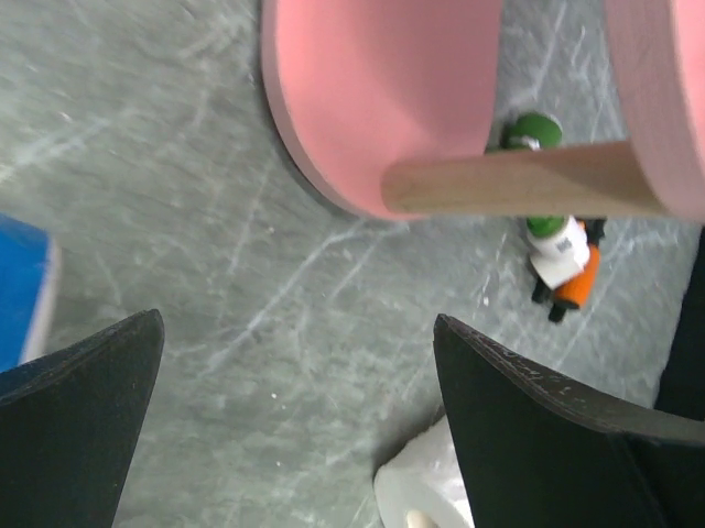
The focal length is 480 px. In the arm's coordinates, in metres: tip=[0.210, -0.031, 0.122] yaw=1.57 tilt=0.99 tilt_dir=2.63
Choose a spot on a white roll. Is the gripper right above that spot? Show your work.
White roll: at (422, 501)
Where the gripper would land: (167, 286)
Error right in the picture ~ 0.142 m
Error up in the picture ~ -0.139 m
Picture right, in the arm's axes = (cos(yaw), sin(yaw)) = (cos(1.57), sin(1.57)) = (0.001, 1.000)
Picture up, in the arm's axes = (-sin(yaw), cos(yaw)) = (-1.000, 0.001)
Move = error right * picture right + error up * picture up = 0.142 * (0.001, 1.000) + (-0.139) * (-1.000, 0.001) = (0.139, 0.142) m
Goal = tip + move = (0.210, -0.031) + (0.139, 0.142) = (0.349, 0.111) m
Length of the move = sqrt(0.139**2 + 0.142**2) = 0.199 m
Lined up (within 0.02 m)? 0.199 >= 0.02, so no
